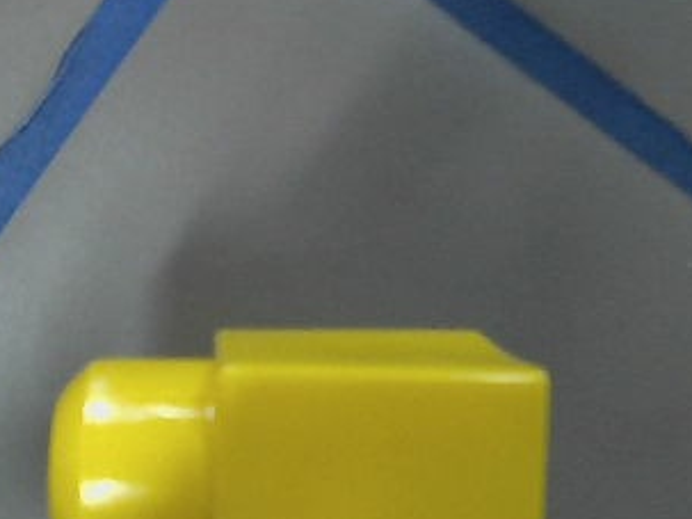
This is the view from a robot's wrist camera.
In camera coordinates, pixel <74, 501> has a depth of 13.1 cm.
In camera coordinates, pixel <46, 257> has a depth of 20.3 cm.
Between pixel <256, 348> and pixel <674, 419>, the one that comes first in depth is pixel <256, 348>.
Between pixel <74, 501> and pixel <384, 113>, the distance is 11.2 cm.
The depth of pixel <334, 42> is 21.3 cm.
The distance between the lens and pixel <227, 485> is 12.6 cm.
